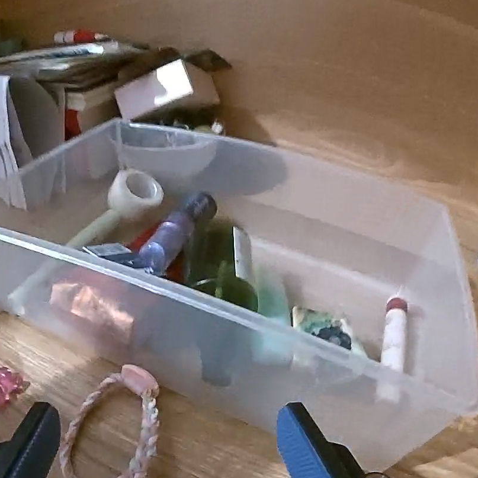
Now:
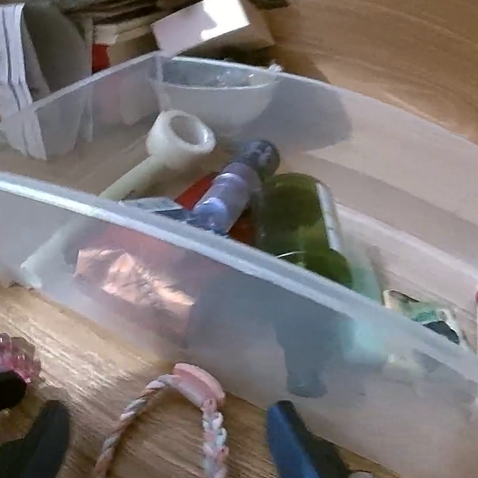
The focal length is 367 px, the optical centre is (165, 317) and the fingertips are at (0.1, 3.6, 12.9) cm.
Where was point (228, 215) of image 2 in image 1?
[165, 256]
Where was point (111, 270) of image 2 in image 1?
[76, 298]
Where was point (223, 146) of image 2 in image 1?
[172, 196]
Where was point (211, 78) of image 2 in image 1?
[162, 140]
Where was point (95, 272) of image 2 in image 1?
[64, 301]
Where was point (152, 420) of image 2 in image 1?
[106, 407]
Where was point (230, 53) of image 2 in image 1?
[180, 114]
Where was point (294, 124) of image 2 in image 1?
[232, 175]
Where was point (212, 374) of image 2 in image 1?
[149, 372]
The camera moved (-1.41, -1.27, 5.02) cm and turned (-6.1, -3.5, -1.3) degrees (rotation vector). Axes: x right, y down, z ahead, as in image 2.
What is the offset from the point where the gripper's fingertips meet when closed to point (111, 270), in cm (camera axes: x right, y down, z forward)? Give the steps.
In image 1: (76, 298)
Lens distortion: too large to triangulate
Estimated depth ≈ 11.5 cm
Right of the camera = (x - centre x) · depth / focal length = (111 - 165) · 11.5 / 367 = -1.7 cm
Down from the camera = (y - centre y) · depth / focal length = (270 - 317) · 11.5 / 367 = -1.5 cm
Offset = (right, down, depth) - fingertips = (-1.7, -1.5, 11.5) - (0.1, 3.6, 12.9) = (-1.8, -5.1, -1.4) cm
Between the fingers? no
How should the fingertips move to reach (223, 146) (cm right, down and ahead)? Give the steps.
In image 1: (172, 196)
Lens distortion: too large to triangulate
Estimated depth ≈ 22.6 cm
Right of the camera ≈ 3.9 cm
Down from the camera ≈ -11.5 cm
Offset = (right, down, depth) - fingertips = (3.9, -11.5, 22.6) - (0.1, 3.6, 12.9) = (3.8, -15.1, 9.7) cm
Between the fingers? no
